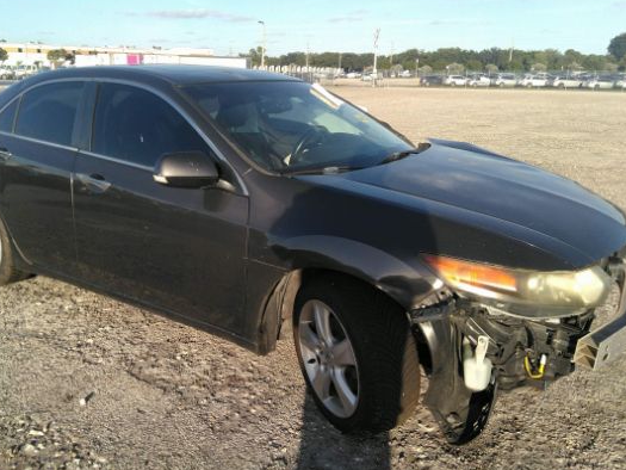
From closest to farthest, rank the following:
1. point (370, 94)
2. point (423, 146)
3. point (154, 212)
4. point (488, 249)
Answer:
1. point (488, 249)
2. point (154, 212)
3. point (423, 146)
4. point (370, 94)

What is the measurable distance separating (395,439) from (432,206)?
1.12m

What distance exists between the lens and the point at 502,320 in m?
2.59

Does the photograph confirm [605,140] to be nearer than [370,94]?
Yes

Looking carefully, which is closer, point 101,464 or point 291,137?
point 101,464

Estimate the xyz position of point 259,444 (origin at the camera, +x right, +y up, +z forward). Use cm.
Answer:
(-25, -97, 287)

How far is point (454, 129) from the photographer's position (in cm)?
1713

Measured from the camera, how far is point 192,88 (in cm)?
359

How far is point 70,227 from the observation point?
3865mm

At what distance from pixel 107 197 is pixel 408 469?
2.23m

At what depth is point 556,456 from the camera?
111 inches

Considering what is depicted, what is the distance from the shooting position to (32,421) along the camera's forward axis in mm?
2986

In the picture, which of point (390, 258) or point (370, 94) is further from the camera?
point (370, 94)

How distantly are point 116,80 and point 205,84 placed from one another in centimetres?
59

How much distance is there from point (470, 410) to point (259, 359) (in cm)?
139

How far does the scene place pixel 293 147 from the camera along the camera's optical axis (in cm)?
348

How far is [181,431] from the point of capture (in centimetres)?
295

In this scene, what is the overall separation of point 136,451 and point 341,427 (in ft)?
3.14

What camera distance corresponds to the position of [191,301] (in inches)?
133

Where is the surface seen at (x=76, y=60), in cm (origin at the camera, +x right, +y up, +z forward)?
(-2826, 2091, 7304)

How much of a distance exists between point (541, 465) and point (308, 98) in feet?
8.48

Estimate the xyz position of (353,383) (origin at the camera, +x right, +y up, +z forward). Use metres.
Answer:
(0.19, -0.70, 2.93)

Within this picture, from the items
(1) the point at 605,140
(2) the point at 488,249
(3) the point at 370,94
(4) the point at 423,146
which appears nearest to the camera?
(2) the point at 488,249
